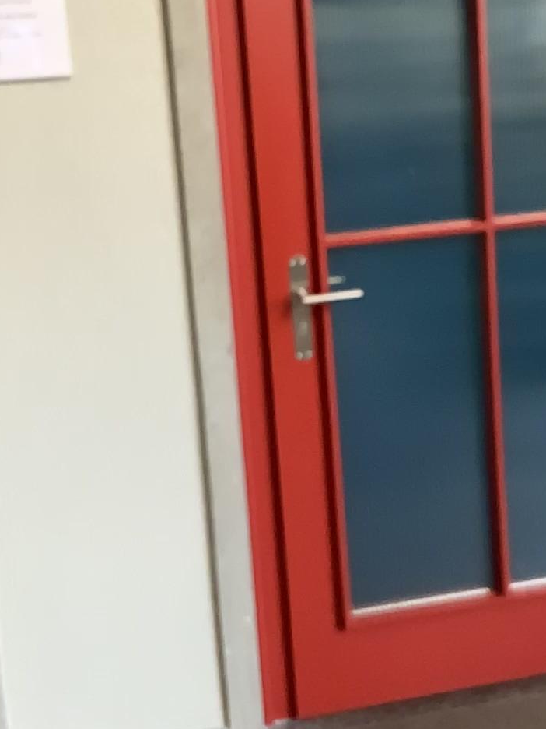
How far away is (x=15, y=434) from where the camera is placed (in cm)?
263

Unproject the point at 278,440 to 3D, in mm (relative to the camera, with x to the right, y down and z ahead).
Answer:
(11, 168, 2811)

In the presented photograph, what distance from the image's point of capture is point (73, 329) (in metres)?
2.60

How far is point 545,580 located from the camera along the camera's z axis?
305 cm

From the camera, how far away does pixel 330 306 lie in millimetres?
2737

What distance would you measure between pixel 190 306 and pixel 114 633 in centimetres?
72

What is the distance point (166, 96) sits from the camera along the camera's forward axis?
251cm

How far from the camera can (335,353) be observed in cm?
277

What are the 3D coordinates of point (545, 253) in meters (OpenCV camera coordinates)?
(0.66, -0.27, 3.03)

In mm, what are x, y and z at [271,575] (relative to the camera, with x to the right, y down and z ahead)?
(-2, 473, 2883)

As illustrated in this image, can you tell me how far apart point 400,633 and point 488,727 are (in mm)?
284

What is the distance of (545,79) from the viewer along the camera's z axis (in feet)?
9.70

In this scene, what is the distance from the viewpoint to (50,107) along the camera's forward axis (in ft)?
8.17

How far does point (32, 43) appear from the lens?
2451 millimetres
